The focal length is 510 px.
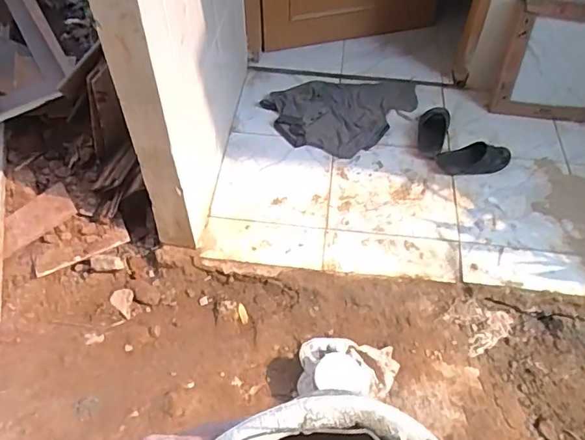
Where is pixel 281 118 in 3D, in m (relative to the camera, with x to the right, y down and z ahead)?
(-0.041, -0.383, 1.938)

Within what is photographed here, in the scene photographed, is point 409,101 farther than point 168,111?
Yes

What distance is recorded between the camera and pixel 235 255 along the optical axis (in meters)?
1.549

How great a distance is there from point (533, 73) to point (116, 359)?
1745 millimetres

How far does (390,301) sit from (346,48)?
1258 millimetres

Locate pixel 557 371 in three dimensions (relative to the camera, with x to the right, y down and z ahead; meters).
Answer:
(0.750, 0.430, 1.446)

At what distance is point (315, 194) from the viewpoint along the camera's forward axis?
1.695 meters

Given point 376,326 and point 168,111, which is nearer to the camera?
point 168,111

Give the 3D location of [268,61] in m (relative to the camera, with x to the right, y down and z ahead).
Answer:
(-0.103, -0.670, 2.163)

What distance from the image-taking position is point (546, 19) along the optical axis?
1.793 m

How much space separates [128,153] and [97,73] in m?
0.258

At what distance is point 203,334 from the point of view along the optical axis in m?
1.449

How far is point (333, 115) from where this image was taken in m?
1.912

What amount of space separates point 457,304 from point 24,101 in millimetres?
1379

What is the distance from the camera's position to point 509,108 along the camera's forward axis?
6.579 feet

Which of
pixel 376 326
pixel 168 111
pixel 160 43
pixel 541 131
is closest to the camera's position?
pixel 160 43

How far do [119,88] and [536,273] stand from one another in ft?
4.155

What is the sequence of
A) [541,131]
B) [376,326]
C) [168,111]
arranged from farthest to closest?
[541,131]
[376,326]
[168,111]

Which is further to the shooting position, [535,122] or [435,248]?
[535,122]

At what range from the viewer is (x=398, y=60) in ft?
7.144

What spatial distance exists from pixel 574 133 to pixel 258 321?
1.434m

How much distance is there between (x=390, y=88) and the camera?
2100mm

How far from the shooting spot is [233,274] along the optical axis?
4.988 ft
